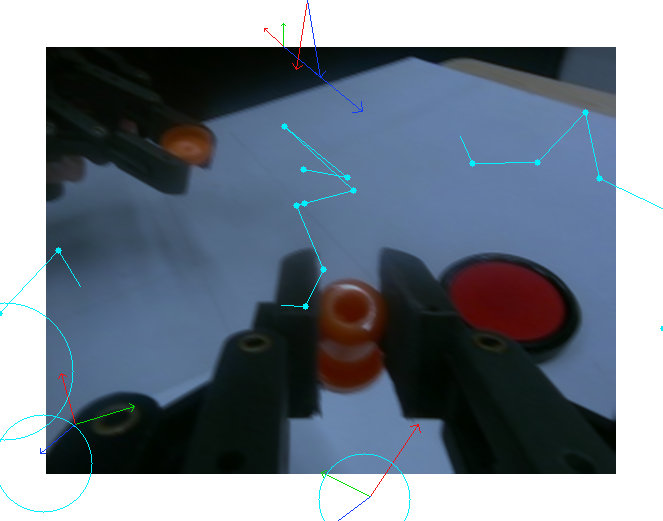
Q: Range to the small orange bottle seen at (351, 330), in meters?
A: about 0.08 m
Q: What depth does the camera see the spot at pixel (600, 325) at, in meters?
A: about 0.20 m
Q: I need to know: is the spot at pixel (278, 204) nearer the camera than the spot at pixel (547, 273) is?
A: no
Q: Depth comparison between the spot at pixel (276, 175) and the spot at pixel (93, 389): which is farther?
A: the spot at pixel (276, 175)
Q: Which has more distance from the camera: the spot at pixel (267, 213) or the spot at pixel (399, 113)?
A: the spot at pixel (399, 113)
